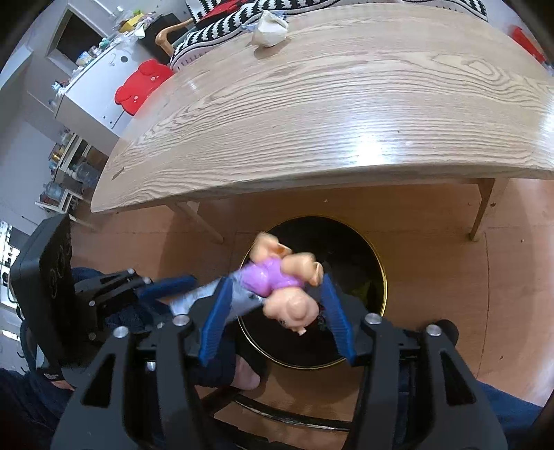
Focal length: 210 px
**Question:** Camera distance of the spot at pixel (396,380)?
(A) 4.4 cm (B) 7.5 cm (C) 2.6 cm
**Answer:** A

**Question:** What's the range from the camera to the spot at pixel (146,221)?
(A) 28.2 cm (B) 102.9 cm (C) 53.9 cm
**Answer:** B

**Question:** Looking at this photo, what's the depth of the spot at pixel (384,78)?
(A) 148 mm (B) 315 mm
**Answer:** A

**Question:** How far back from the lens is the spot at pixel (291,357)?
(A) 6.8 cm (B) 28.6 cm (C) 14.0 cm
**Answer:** B

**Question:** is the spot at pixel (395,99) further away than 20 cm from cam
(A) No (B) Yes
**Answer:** A

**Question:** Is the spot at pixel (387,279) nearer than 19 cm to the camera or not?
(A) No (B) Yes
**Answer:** A

